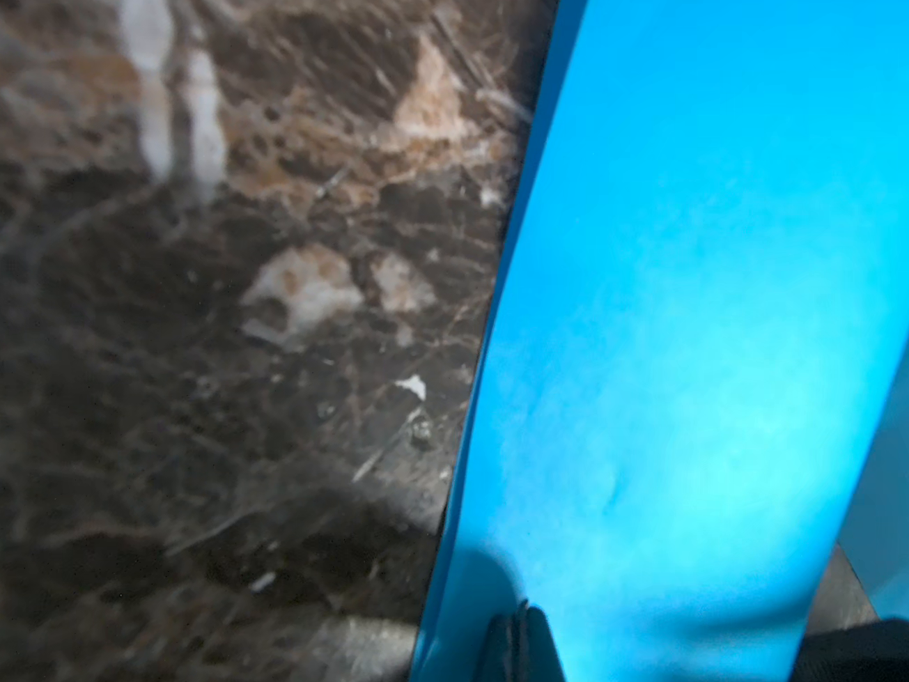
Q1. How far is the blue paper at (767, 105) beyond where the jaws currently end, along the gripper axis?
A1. The blue paper at (767, 105) is 3.9 centimeters ahead.

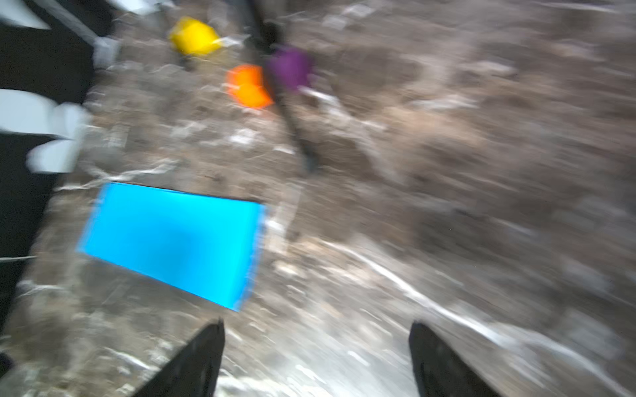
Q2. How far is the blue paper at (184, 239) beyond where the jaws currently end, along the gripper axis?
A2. The blue paper at (184, 239) is 16.3 centimeters ahead.

